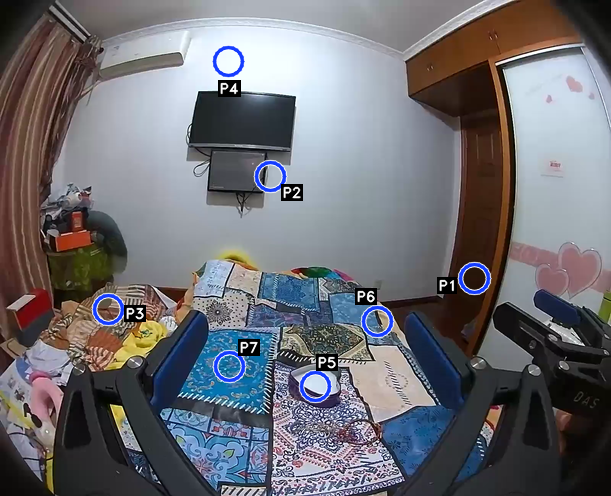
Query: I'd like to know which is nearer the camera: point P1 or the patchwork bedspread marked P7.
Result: The patchwork bedspread marked P7
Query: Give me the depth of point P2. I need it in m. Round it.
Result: 1.6 m
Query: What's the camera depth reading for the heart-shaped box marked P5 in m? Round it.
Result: 0.4 m
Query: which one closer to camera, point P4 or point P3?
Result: Point P3
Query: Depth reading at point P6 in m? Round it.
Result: 0.9 m
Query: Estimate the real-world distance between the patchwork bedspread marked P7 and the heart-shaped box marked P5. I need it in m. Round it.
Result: 0.2 m
